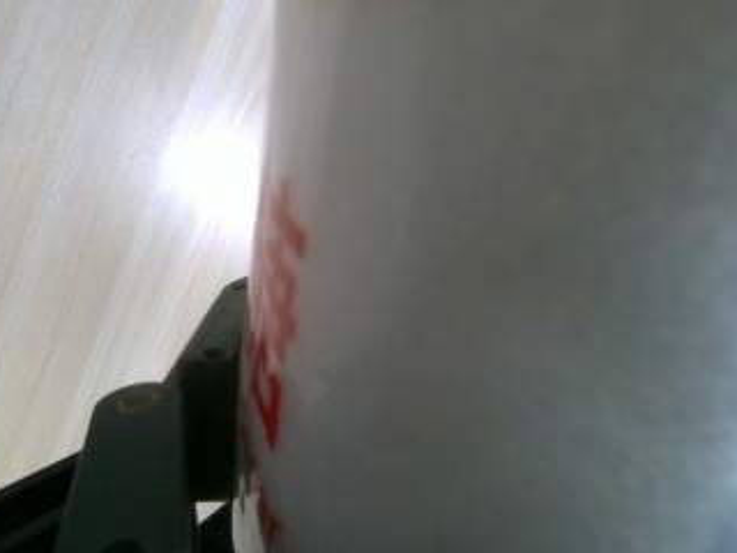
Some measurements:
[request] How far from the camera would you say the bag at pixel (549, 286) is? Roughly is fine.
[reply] 5 centimetres.
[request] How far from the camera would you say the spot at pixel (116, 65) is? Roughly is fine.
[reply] 18 centimetres.
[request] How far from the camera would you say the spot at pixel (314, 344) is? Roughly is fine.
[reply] 6 centimetres.
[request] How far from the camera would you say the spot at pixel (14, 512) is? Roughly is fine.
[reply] 7 centimetres.
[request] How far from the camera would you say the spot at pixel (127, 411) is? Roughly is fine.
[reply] 7 centimetres.
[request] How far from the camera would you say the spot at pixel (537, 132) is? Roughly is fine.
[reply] 5 centimetres.
